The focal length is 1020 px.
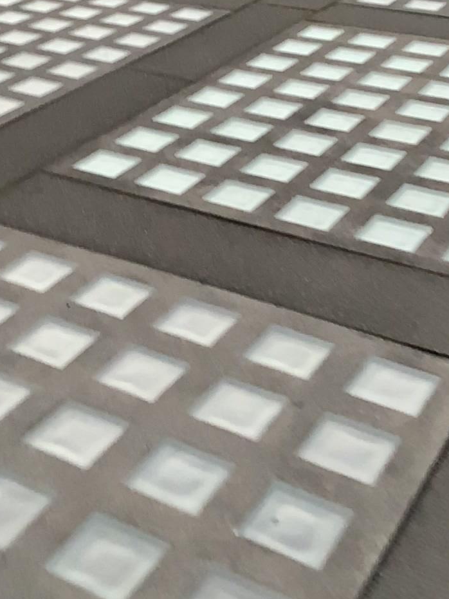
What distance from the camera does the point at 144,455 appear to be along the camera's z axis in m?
2.26

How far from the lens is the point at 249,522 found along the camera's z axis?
2.11m

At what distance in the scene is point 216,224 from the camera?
3.22 meters

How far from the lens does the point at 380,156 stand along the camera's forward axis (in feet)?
12.2

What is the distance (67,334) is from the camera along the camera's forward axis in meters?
2.66

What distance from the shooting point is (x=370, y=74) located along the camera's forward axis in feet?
14.5

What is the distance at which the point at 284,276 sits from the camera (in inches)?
116

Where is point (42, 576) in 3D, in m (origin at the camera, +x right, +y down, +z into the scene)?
(-0.34, 0.51, 1.96)

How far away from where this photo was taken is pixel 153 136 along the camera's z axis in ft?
12.5

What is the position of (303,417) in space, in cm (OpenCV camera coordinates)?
(18, 27, 241)

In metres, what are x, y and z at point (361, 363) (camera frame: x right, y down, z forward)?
(0.34, 0.16, 2.60)

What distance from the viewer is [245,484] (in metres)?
2.20
